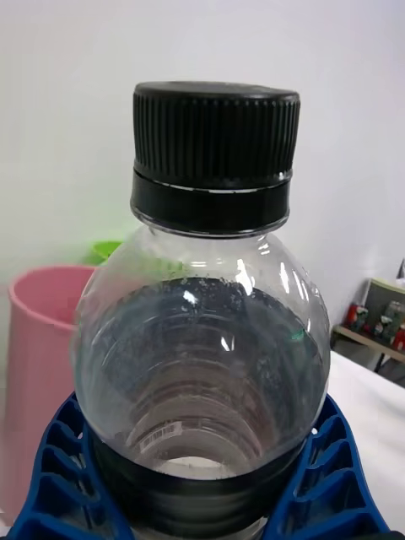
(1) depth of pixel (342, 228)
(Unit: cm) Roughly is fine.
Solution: 119
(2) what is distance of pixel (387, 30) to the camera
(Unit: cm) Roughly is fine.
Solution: 88
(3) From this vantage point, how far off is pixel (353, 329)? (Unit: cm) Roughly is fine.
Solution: 158
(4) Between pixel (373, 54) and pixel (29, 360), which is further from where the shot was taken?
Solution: pixel (373, 54)
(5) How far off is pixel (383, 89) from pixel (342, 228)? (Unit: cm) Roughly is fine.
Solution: 45
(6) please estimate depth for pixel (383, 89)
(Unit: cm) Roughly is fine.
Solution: 100
